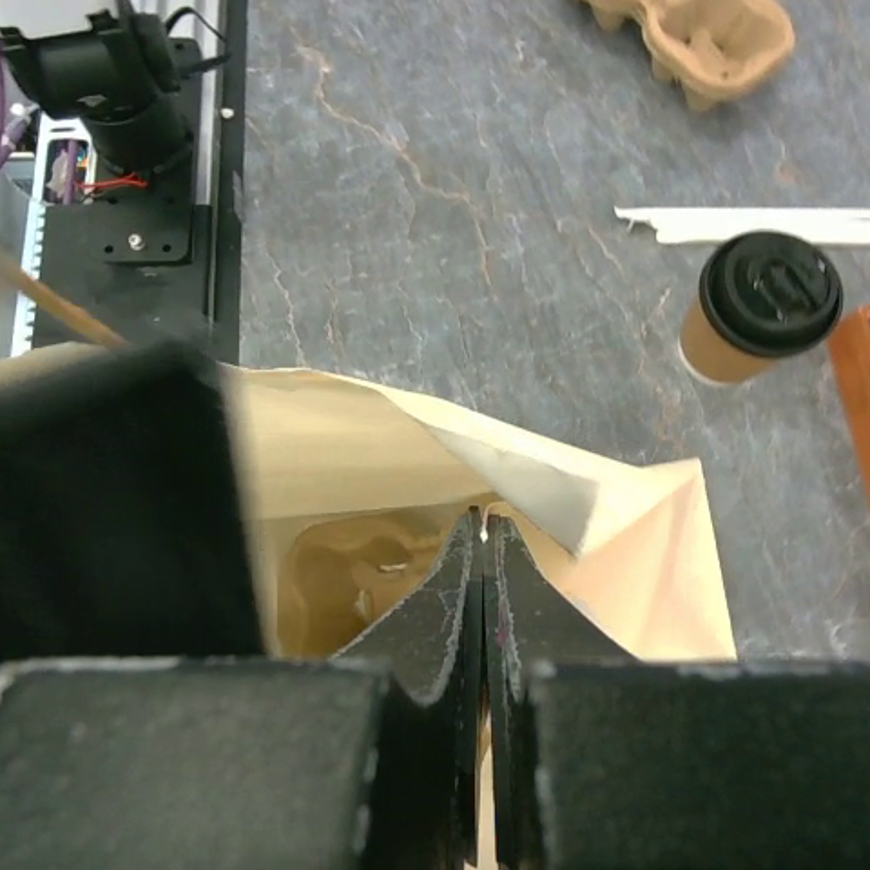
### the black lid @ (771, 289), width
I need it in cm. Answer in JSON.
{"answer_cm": 8.4}

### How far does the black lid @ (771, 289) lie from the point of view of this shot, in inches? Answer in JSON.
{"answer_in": 17.1}

